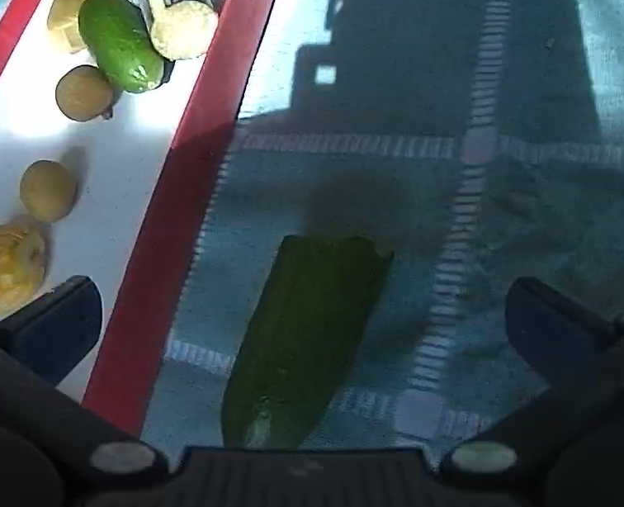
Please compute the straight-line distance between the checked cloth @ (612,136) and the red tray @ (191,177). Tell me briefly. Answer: Around 5.9 inches.
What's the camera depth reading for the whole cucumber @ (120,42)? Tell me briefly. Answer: 10.4 inches from the camera.
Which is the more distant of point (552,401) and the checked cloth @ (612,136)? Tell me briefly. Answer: My answer is the checked cloth @ (612,136).
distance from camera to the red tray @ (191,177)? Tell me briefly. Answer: The depth is 8.9 inches.
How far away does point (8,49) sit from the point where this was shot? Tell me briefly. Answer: Around 13.3 inches.
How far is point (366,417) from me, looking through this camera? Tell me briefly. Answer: It's 7.2 inches away.
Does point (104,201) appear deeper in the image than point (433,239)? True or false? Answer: true
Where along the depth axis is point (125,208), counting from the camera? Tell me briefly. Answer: Point (125,208) sits about 10.2 inches away.
